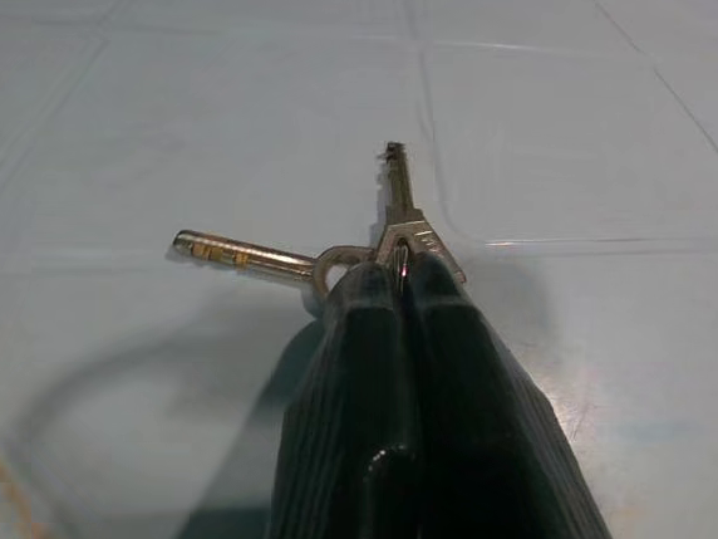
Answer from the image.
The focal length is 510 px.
closest to lens, the point at (59, 426) or the keys seen at (329, 256): the point at (59, 426)
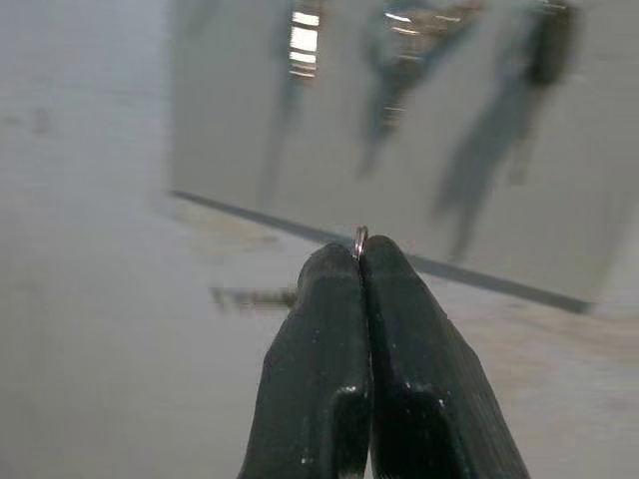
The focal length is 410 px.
closest to lens, the point at (415, 283) or the point at (548, 420): the point at (415, 283)
